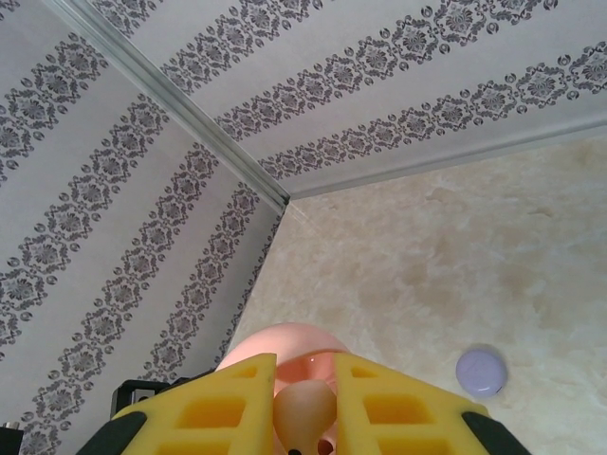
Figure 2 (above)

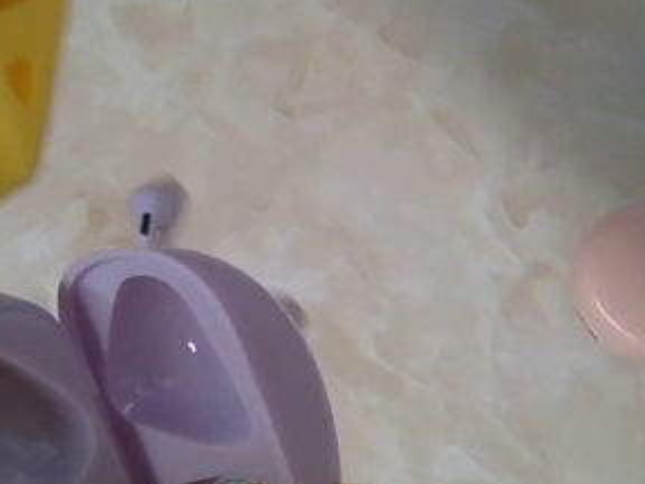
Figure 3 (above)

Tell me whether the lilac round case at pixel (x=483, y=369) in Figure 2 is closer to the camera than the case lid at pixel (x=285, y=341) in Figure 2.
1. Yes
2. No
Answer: 2. No
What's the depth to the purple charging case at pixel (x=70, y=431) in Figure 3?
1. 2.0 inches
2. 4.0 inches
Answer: 2. 4.0 inches
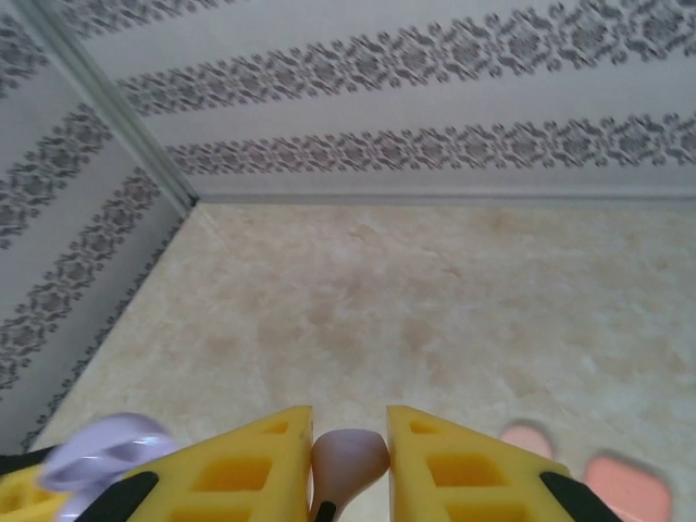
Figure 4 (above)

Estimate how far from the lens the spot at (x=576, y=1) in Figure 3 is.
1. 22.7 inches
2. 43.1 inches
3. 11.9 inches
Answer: 3. 11.9 inches
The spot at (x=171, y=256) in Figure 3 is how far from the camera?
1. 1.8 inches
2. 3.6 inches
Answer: 2. 3.6 inches
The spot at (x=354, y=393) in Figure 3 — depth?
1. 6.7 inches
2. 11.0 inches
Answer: 2. 11.0 inches
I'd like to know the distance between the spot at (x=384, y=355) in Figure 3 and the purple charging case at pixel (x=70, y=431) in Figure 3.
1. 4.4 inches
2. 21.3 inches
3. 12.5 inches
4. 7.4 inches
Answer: 4. 7.4 inches
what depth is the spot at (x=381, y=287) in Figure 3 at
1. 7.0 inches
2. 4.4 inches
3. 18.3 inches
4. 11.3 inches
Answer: 4. 11.3 inches
